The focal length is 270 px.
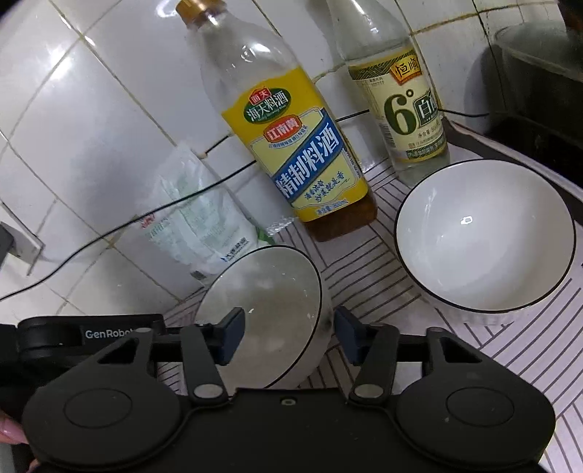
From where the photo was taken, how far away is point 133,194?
0.26 m

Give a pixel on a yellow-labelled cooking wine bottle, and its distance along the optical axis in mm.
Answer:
[291, 145], 201 mm

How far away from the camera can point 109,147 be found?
0.22 metres

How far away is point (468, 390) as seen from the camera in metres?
0.05

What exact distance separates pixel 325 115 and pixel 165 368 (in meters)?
0.32

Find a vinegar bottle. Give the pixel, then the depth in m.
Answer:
(401, 102), 0.186 m

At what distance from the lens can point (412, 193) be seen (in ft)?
0.55

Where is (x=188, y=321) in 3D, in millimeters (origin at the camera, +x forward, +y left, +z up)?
(315, 124, -89)

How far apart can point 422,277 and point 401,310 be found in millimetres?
41

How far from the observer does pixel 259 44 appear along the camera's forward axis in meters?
0.16

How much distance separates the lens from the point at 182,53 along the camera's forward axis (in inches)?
7.55

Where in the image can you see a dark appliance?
(539, 79)

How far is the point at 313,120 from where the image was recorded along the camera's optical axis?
0.19 metres

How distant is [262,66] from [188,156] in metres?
0.11

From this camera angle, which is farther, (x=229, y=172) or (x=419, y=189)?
(x=229, y=172)

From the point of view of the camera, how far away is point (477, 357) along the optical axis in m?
0.06

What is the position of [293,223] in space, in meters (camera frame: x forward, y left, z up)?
(0.322, -0.007, 0.032)

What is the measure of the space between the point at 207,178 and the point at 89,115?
15.1cm

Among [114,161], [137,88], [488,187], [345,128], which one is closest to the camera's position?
[488,187]

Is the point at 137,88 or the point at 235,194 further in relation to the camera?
the point at 235,194
